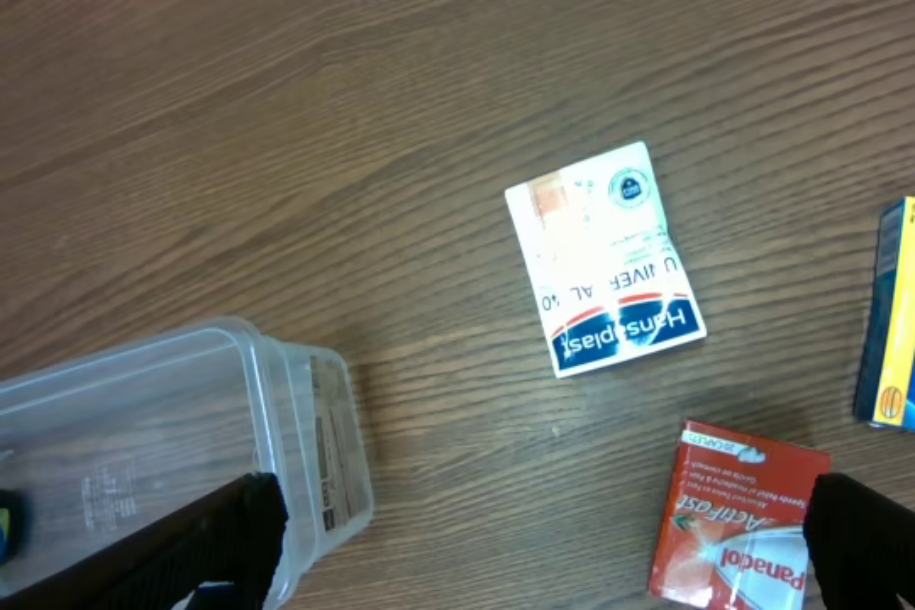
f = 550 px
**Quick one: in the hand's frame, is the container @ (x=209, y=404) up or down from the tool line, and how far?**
Down 14.0 cm

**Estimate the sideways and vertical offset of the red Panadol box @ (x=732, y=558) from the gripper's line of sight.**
Right 9.2 cm / down 14.8 cm

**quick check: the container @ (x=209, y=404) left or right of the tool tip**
Left

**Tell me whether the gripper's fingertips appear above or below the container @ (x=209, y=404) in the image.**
Below

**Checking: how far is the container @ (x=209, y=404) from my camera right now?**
36.2 cm

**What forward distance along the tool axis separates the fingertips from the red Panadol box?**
11.5 cm

